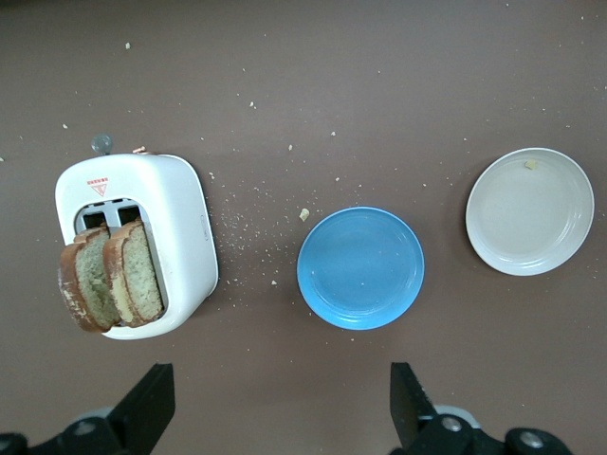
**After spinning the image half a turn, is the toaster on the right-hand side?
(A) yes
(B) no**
(A)

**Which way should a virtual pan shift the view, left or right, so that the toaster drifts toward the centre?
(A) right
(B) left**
(B)

